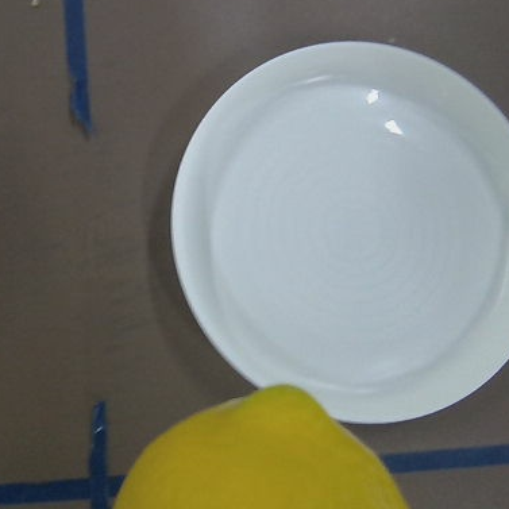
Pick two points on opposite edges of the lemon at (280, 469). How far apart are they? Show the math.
Real size ~ 6.9 cm
Opposite edges: (131, 469), (385, 469)
Size in pixels = 385 - 131 = 254 px
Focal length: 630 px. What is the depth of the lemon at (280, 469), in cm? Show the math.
Distance = focal length * real size / size in pixels = 630 * 6.9 / 254 = 17.1 cm
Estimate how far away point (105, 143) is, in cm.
31.1
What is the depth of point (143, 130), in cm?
31.4
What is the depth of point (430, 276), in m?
0.316
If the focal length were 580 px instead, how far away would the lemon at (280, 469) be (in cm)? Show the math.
Distance = focal length * real size / size in pixels = 580 * 6.9 / 254 = 15.8 cm
